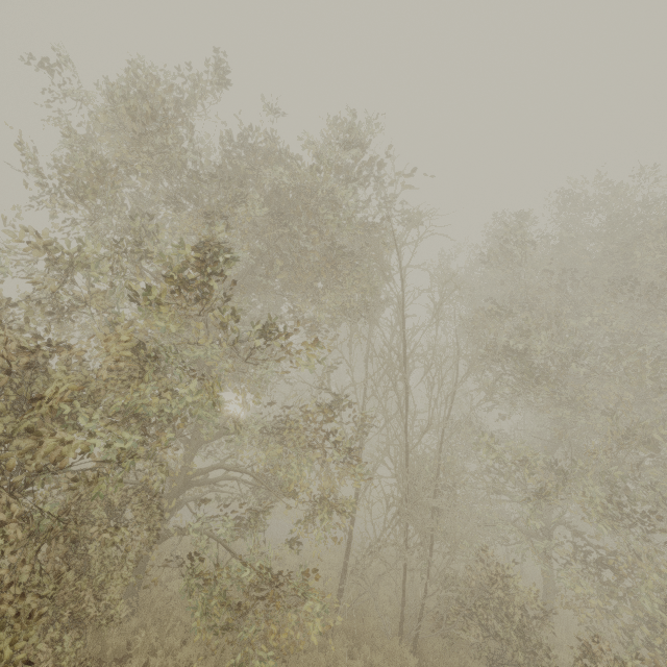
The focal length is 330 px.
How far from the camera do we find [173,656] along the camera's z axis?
6637 mm

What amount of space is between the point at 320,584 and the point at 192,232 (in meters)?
10.7

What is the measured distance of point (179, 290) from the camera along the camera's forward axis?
420 centimetres

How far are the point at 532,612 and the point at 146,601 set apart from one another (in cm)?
1323

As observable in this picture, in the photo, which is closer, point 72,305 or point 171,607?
point 72,305

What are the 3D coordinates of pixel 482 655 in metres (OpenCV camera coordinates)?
(3.56, 7.70, 7.98)

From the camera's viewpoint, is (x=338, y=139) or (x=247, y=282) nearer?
(x=338, y=139)

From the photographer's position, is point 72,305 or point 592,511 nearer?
point 72,305

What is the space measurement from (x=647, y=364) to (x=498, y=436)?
7.64 meters

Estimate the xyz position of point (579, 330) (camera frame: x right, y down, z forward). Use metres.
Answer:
(8.54, -0.09, 11.55)

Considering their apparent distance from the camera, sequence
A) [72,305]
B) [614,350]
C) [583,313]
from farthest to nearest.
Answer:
[583,313], [614,350], [72,305]

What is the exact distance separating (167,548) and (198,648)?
3.95 metres

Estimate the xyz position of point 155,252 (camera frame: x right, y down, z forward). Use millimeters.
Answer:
(-2937, -1335, 5512)

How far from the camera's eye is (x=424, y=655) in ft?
26.6

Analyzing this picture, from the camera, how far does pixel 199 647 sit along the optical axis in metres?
6.49

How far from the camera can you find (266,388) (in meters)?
11.9

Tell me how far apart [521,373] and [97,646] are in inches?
422

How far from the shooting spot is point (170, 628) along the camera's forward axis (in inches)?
270

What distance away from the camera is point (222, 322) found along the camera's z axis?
5164 mm

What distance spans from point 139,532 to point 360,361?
19422 millimetres

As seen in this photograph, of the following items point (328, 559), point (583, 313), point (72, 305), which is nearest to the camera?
point (72, 305)

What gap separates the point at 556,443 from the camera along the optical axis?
12.0 metres

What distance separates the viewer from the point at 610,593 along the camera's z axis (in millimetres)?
8172
